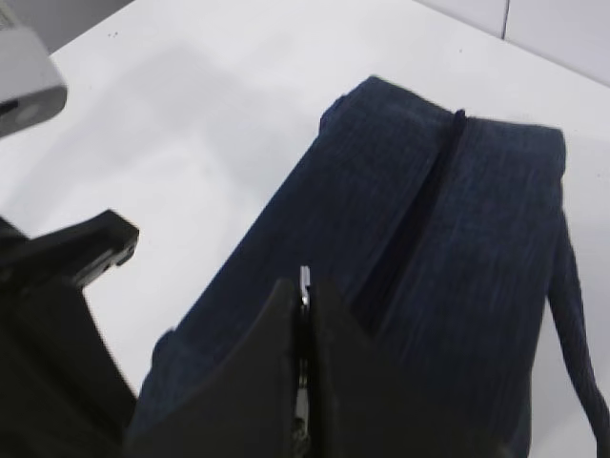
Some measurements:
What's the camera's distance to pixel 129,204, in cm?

47.9 cm

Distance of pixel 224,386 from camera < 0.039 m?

No

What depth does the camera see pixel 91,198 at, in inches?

19.5 in

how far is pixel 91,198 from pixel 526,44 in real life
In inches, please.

18.7 in

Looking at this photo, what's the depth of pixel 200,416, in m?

0.064 m

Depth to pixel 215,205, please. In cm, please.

45.6 cm

